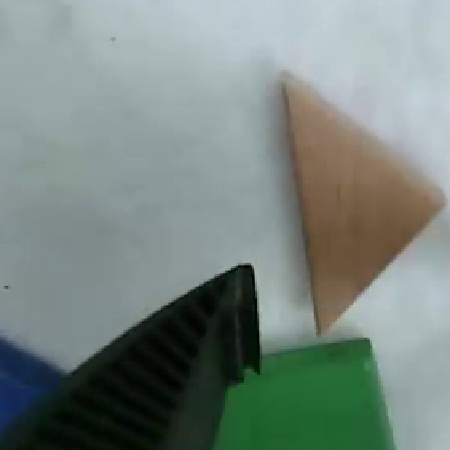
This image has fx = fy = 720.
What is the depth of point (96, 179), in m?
0.130
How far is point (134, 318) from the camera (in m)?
0.141
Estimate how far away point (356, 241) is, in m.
0.127
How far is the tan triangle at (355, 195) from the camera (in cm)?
12.3
